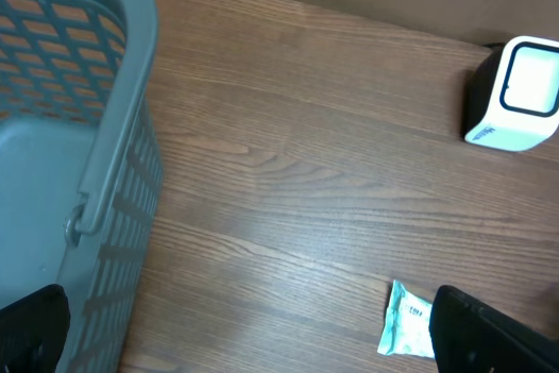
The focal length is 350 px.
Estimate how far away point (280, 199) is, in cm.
46.0
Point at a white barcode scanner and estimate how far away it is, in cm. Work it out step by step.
Pixel: (520, 82)
Edges: (503, 149), (531, 37)
Size in pixels = sqrt((531 - 503)^2 + (149 - 37)^2) = 115 px
Physical size ≈ 14.0 cm
Distance = focal length * physical size / size in pixels = 350 * 14.0 / 115 = 42.6 cm
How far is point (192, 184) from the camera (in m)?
0.463
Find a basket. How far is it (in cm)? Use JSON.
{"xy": [33, 164], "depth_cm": 45.5}
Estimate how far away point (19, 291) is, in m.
0.417
